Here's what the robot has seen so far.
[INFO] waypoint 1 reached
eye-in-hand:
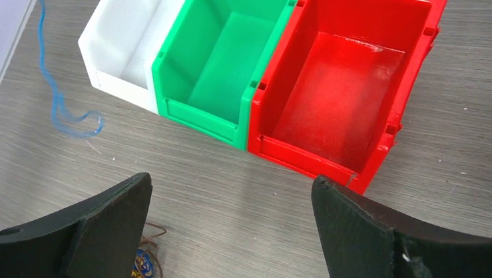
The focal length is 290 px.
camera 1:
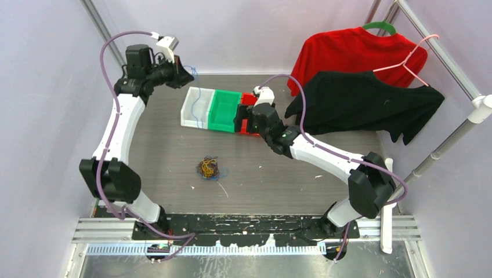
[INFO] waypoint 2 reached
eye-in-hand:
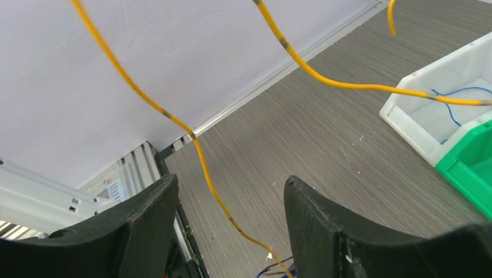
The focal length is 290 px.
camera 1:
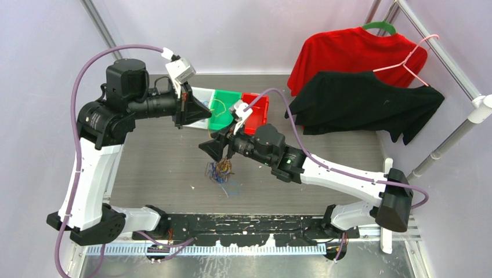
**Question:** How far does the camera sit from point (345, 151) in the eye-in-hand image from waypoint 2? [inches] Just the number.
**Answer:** 19.2

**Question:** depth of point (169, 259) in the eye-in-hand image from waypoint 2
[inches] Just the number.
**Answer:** 18.4

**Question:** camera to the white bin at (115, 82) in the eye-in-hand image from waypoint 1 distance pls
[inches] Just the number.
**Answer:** 14.1

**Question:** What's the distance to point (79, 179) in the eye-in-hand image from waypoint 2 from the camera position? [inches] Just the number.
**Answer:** 27.1

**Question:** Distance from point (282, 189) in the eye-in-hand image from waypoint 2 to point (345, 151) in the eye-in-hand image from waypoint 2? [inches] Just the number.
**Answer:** 4.9

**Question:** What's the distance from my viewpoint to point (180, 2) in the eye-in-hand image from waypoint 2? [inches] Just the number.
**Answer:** 22.0

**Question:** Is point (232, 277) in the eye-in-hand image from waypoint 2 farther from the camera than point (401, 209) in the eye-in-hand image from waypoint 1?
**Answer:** yes

